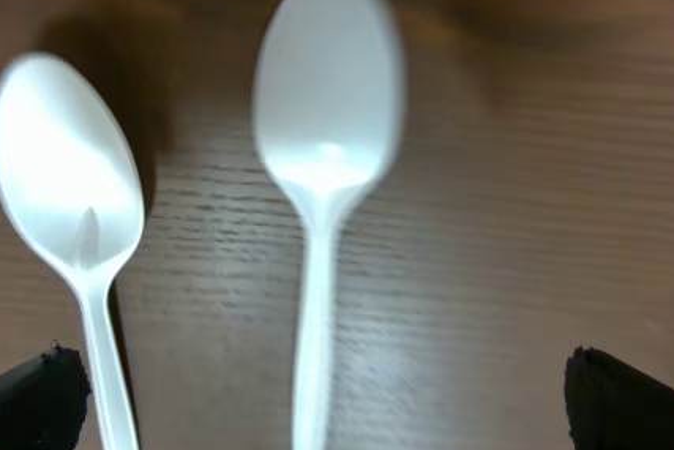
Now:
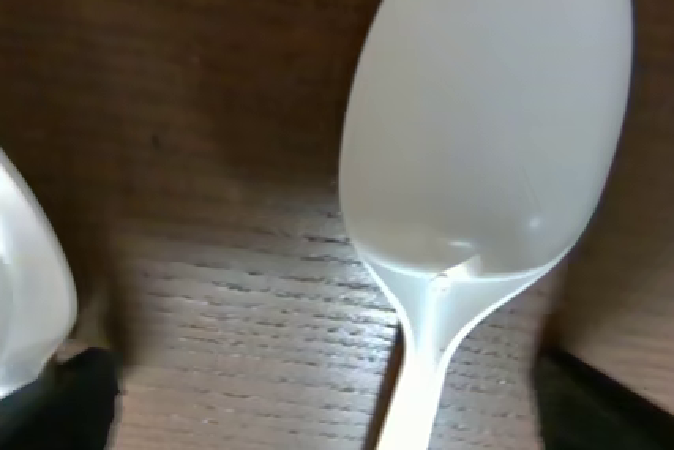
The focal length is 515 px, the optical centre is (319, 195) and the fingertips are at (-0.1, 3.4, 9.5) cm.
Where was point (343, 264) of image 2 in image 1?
[266, 186]
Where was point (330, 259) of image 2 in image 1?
[258, 183]
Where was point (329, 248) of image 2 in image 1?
[256, 176]
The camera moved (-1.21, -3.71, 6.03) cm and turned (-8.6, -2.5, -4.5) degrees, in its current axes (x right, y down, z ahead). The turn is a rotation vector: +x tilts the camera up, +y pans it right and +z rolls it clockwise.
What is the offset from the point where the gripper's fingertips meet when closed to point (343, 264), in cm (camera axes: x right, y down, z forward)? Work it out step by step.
Same point in image 1: (266, 186)
Lens distortion: small
Without the rotation = (266, 186) rotated by (8.6, 2.5, 4.5) degrees = (292, 105)
Shift in y = 105 − 264 = -159 px
Pixels from centre = 105 − 195 = -90 px
Depth = (focal length × move down − pixels from centre × move ahead) ÷ shift = (515 × (-3.71) − (-90) × 6.03) ÷ (-159) = (-1910.65 − (-542.7)) ÷ (-159) = -1367.95 ÷ (-159) = 8.6 cm
Right of the camera = (x − centre x) × depth ÷ focal length = (343 − 319) × 8.6 ÷ 515 = 0.4 cm
Down from the camera = (y − centre y) × depth ÷ focal length = (264 − 195) × 8.6 ÷ 515 = 1.2 cm
Offset = (right, down, depth) − fingertips = (0.4, 1.2, 8.6) − (-0.1, 3.4, 9.5) = (0.5, -2.2, -0.9) cm
Between the fingers? no
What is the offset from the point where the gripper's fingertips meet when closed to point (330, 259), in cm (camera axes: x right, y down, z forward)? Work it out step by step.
Same point in image 1: (258, 183)
Lens distortion: small
Without the rotation = (258, 183) rotated by (8.6, 2.5, 4.5) degrees = (284, 101)
Shift in y = 101 − 259 = -158 px
Pixels from centre = 101 − 195 = -94 px
Depth = (focal length × move down − pixels from centre × move ahead) ÷ shift = (515 × (-3.71) − (-94) × 6.03) ÷ (-158) = (-1910.65 − (-566.82)) ÷ (-158) = -1343.83 ÷ (-158) = 8.5 cm
Right of the camera = (x − centre x) × depth ÷ focal length = (330 − 319) × 8.5 ÷ 515 = 0.2 cm
Down from the camera = (y − centre y) × depth ÷ focal length = (259 − 195) × 8.5 ÷ 515 = 1.1 cm
Offset = (right, down, depth) − fingertips = (0.2, 1.1, 8.5) − (-0.1, 3.4, 9.5) = (0.3, -2.3, -1.0) cm
Between the fingers? no
